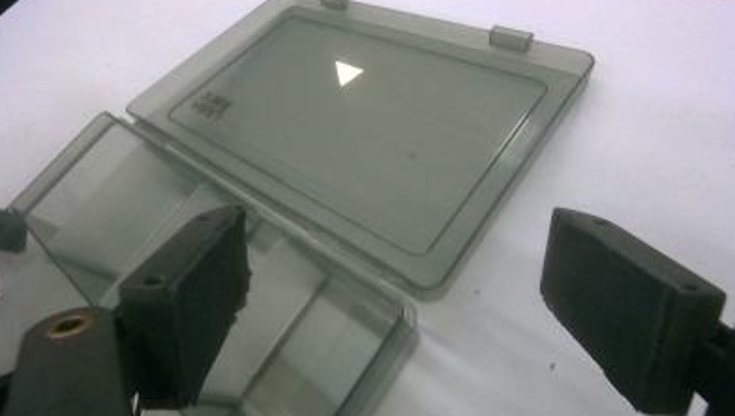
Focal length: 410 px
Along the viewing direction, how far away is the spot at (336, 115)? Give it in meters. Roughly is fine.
Looks like 0.22 m.

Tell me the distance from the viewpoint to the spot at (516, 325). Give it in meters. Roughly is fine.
The camera is 0.15 m from the spot at (516, 325).

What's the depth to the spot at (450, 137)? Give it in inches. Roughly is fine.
8 in, roughly.

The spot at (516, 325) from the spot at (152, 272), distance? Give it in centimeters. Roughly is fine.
Roughly 13 cm.

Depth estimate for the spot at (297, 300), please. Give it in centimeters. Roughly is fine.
Roughly 17 cm.

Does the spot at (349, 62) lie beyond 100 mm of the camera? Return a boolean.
true

